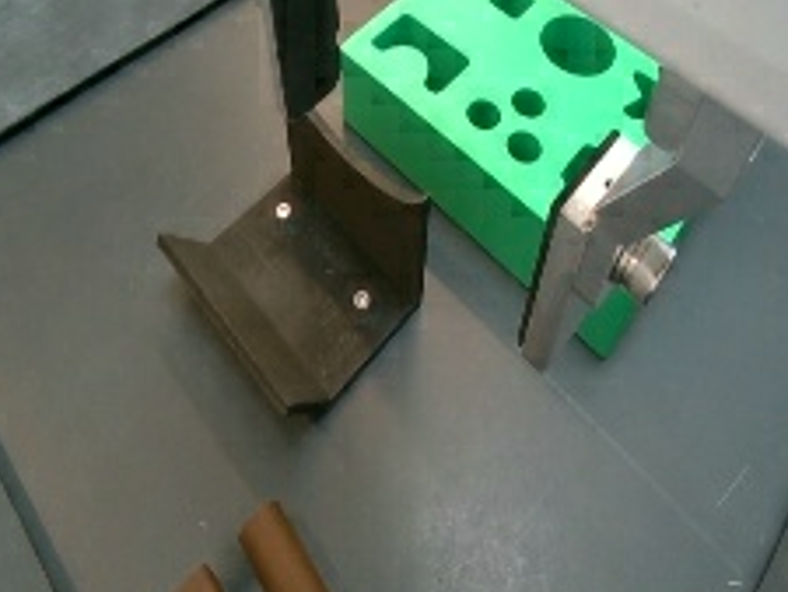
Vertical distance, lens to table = 28.7 cm.
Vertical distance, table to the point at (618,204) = 21.0 cm.
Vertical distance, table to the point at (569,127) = 4.9 cm.
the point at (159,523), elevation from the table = 0.0 cm.
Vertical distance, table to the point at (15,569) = 1.6 cm.
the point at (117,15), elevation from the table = 2.3 cm.
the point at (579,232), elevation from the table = 20.2 cm.
